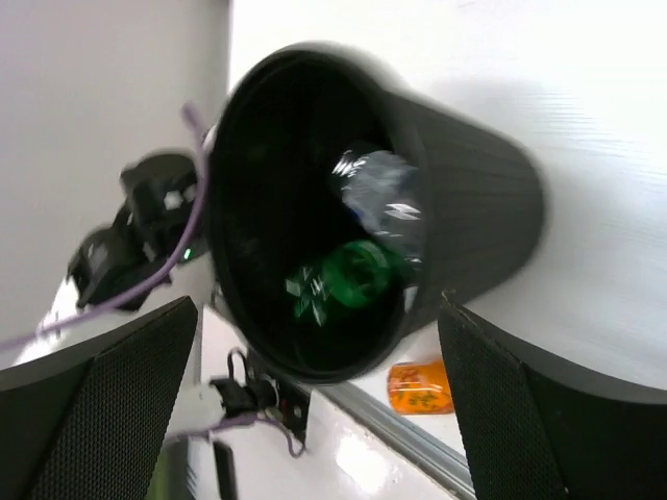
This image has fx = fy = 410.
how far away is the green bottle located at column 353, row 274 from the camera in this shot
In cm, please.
39.7 centimeters

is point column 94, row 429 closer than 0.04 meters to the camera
no

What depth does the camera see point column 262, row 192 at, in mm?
379 millimeters

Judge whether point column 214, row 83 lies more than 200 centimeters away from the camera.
no

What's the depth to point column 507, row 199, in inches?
12.4 inches

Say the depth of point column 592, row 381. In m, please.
0.074 meters

